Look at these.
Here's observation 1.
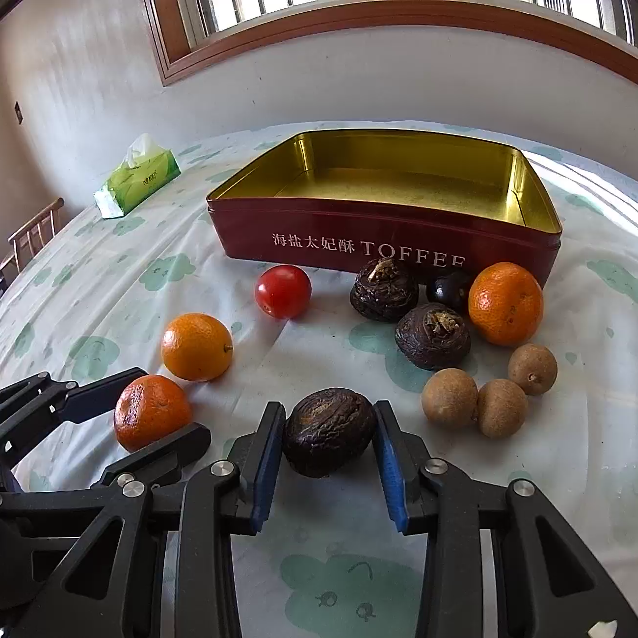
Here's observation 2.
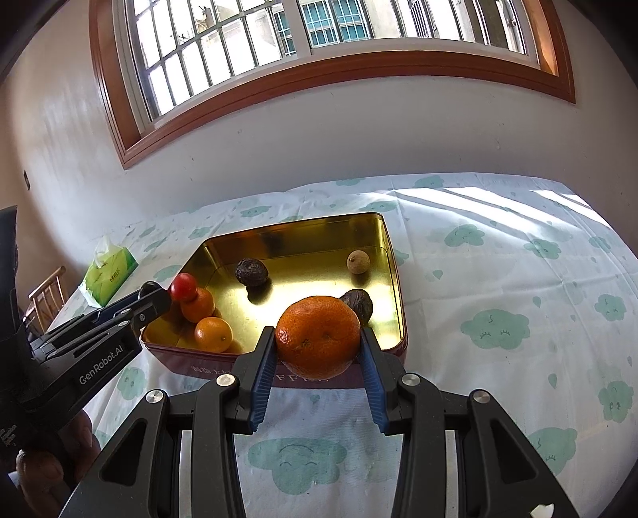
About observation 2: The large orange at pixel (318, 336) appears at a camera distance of 4.0 inches.
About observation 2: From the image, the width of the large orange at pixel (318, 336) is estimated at 1.5 inches.
